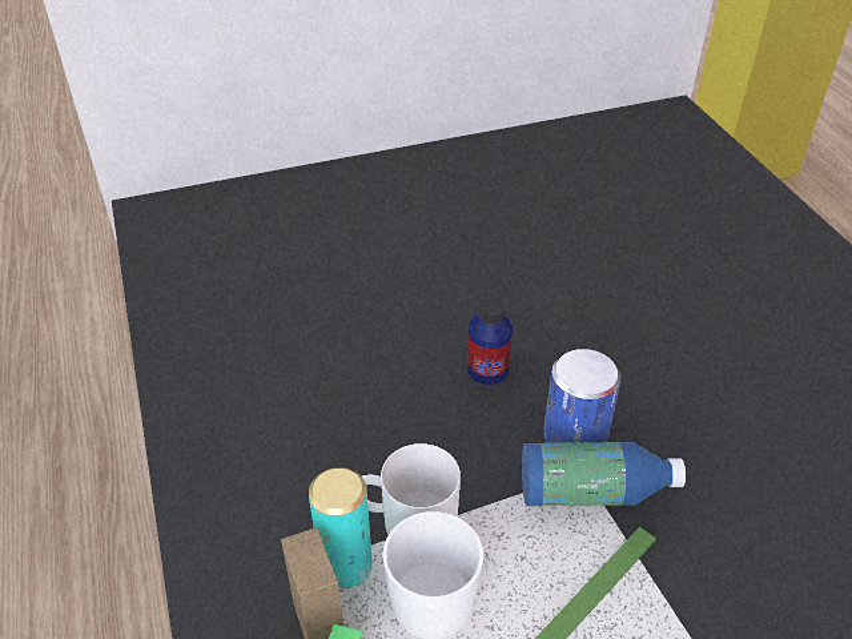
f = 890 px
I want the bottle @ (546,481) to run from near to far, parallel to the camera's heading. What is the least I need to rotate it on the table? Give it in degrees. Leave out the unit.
89
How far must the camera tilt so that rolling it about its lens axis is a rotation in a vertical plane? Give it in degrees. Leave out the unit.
43
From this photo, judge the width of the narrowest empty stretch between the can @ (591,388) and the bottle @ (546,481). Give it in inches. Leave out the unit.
0.4
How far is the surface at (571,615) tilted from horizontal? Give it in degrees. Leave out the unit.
1
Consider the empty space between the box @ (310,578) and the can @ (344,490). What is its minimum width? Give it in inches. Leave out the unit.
0.3
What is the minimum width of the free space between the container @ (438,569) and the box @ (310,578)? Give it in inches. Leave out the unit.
1.9
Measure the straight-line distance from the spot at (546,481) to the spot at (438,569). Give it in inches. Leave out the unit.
5.6
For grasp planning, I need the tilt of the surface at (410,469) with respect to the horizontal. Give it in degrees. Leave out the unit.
89
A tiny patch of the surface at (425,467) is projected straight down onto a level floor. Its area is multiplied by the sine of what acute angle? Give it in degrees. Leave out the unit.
1
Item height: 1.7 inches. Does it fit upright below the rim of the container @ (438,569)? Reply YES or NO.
YES
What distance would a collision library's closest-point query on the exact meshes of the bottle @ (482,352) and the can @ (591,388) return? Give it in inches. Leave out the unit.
3.2
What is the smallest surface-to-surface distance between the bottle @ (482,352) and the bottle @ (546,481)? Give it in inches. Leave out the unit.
5.2
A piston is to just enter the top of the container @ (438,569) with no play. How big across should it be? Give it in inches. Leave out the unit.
3.4
